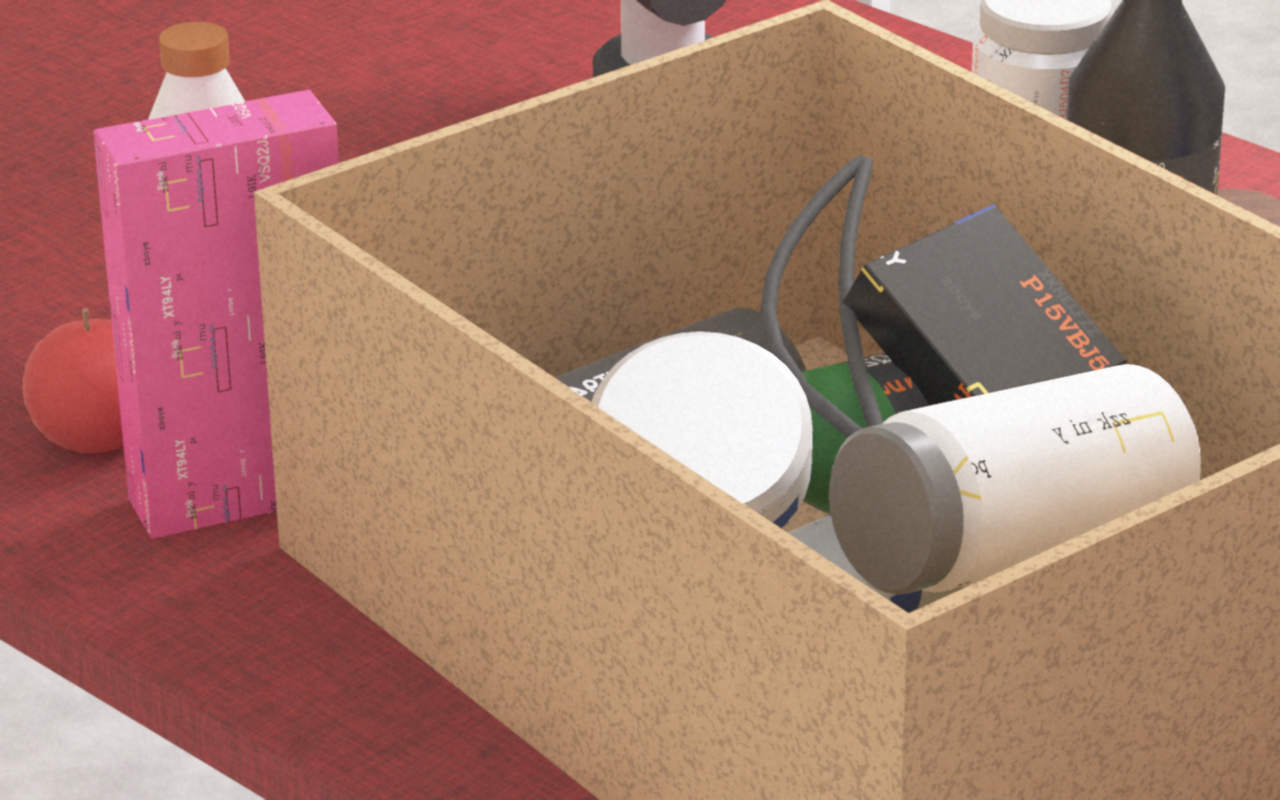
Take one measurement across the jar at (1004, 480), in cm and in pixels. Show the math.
Real span ≈ 14.3 cm
Opposite edges: (833, 524), (1195, 433)
Apparent span = √((1195 − 833)² + (524 − 433)²) = 373 px
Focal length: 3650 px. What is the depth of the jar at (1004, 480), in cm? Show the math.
Depth = focal length × real span / apparent span = 3650 × 14.3 / 373 = 139.9 cm
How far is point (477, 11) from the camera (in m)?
2.03
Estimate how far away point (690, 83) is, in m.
1.58
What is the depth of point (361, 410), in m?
1.46
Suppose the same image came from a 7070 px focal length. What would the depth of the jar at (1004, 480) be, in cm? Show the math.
Depth = focal length × real span / apparent span = 7070 × 14.3 / 373 = 271.0 cm
